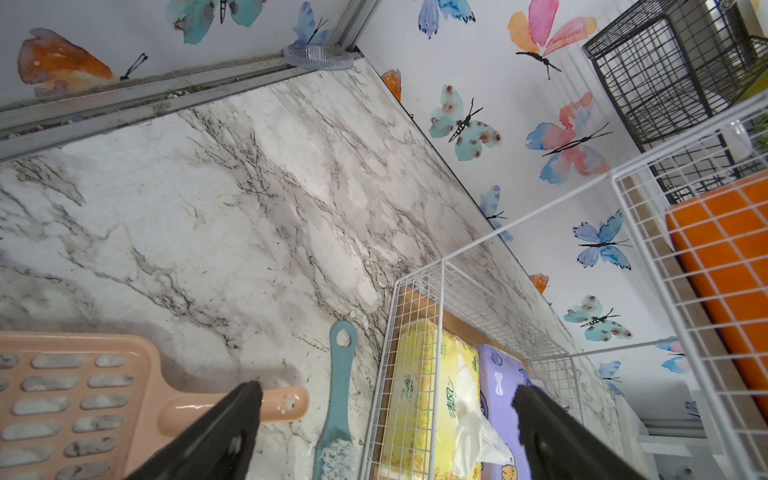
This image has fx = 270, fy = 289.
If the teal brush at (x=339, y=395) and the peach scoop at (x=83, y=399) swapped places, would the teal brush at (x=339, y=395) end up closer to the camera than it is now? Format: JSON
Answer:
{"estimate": "yes"}
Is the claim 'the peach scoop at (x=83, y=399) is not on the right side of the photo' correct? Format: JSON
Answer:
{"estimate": "yes"}
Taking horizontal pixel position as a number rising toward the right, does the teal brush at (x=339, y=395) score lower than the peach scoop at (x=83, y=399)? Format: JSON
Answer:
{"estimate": "no"}
